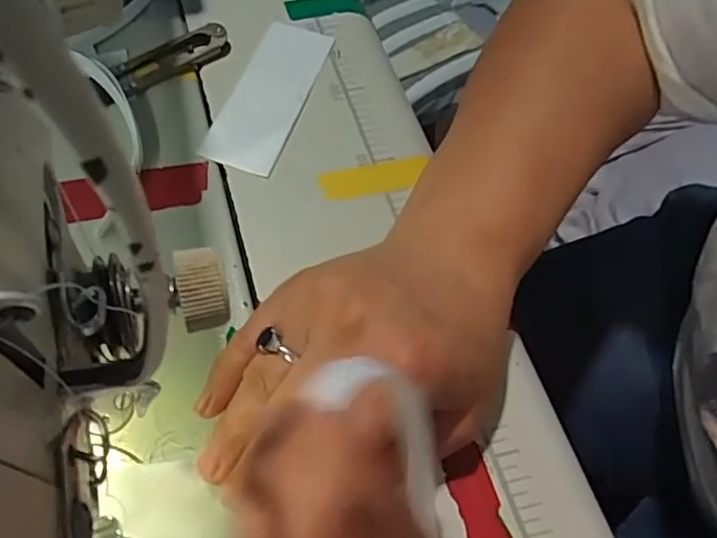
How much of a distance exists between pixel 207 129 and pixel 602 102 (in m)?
0.188

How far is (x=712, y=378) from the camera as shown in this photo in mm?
312

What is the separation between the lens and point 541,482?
10.05 inches

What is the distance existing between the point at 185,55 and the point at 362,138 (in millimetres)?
113

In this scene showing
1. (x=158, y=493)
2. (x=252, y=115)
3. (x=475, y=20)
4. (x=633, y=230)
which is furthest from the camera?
(x=475, y=20)

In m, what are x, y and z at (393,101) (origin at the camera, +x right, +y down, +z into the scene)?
(0.016, -0.092, 0.342)

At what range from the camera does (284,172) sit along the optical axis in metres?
0.304

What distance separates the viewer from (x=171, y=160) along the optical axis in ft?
0.986

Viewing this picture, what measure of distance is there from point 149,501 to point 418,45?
72.4 cm

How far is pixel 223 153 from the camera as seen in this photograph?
1.002 ft

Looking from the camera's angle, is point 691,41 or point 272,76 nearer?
point 691,41

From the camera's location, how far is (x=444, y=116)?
835mm

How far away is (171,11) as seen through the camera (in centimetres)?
35.0

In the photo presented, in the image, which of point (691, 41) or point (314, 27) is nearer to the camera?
point (691, 41)

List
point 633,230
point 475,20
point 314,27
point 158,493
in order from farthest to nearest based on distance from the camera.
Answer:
point 475,20
point 633,230
point 314,27
point 158,493

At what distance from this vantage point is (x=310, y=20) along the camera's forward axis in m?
0.358

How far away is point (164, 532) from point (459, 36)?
2.519ft

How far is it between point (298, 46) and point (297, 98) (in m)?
0.035

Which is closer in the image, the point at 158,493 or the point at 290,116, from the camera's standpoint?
the point at 158,493

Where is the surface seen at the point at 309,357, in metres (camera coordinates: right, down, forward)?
(-0.019, 0.031, 0.212)

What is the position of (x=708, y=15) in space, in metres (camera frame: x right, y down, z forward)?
(0.136, -0.103, 0.274)

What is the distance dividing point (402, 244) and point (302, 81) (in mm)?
137

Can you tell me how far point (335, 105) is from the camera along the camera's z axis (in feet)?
1.087
